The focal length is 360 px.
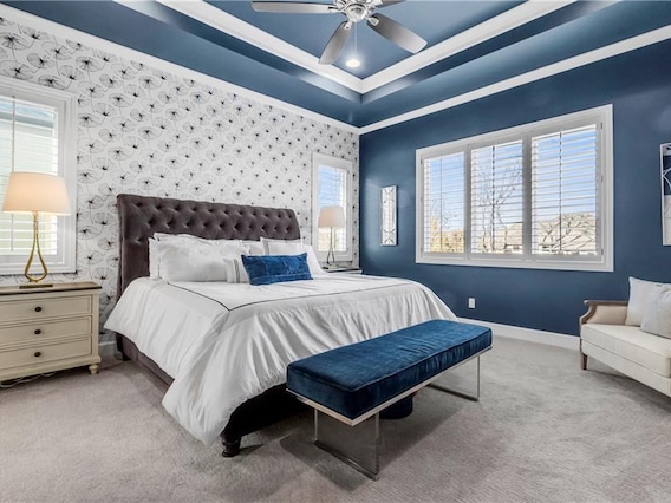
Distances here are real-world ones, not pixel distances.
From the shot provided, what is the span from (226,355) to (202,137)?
3.07 m

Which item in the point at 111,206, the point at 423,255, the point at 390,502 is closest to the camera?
the point at 390,502

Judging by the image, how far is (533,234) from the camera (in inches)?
156

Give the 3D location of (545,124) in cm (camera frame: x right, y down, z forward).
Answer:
(224, -136, 386)

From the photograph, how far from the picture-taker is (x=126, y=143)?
3.55m

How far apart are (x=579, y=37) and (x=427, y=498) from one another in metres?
3.88

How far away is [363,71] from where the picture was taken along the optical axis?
438 cm

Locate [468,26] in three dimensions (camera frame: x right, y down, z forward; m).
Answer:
(1.26, -2.14, 3.44)

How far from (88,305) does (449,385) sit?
2.88m

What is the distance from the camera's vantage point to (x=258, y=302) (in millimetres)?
2038

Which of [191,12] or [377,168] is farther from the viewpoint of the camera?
[377,168]

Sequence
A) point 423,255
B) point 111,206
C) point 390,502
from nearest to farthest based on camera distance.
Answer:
point 390,502 < point 111,206 < point 423,255

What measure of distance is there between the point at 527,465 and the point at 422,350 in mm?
701

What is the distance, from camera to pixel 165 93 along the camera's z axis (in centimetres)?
379

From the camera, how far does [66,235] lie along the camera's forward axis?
10.6ft

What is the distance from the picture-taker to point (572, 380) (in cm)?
281

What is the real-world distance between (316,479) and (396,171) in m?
4.43

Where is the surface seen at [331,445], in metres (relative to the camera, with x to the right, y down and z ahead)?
(-0.02, 1.02, 1.90)

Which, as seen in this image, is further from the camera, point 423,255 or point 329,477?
point 423,255

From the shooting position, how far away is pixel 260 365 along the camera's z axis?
6.09 feet

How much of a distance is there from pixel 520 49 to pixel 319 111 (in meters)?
2.59

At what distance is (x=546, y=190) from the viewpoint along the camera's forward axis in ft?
12.7

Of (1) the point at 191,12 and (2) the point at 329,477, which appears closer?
(2) the point at 329,477
